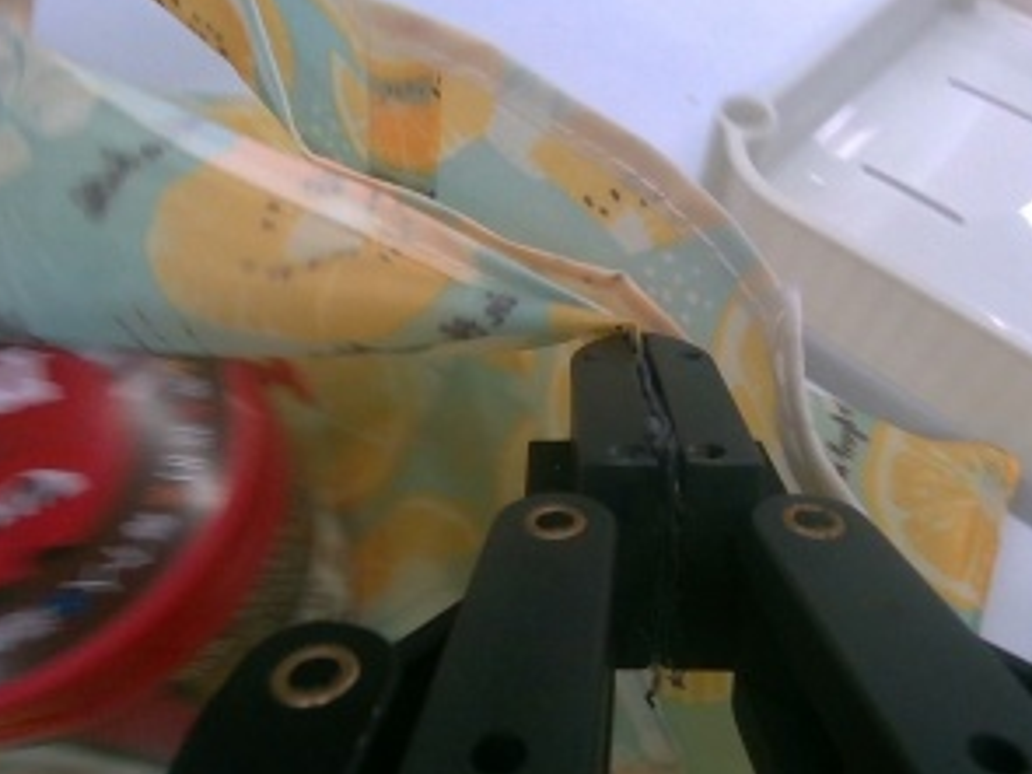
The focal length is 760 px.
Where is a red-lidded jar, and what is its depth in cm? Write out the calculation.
Pixel: (61, 481)
Endpoints: (61, 351), (61, 730)
Size in the image = 730 - 351 = 379 px
True size ~ 5.0 cm
Depth = focal length * true size / size in the image = 760 * 5.0 / 379 = 10.0 cm
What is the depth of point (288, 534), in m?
0.11
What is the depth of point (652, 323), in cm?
13.0
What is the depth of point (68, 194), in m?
0.09
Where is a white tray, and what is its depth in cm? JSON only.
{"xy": [1019, 187], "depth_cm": 24.5}
